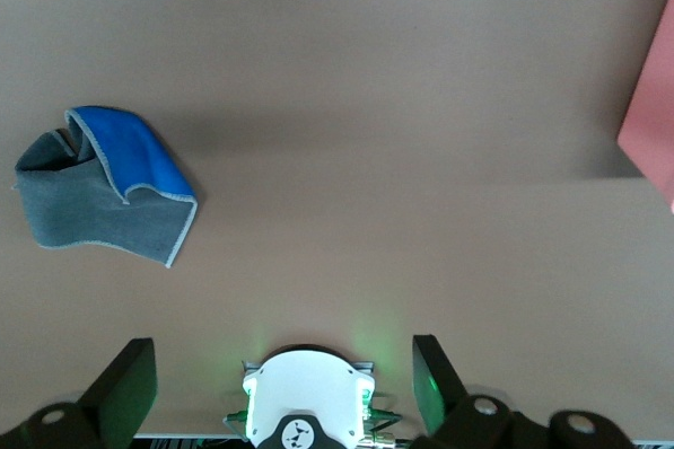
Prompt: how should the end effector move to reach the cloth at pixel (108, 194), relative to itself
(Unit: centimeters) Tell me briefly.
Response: The fingertips need to go 19.8 cm to the left, 1.5 cm up and 28.8 cm forward.

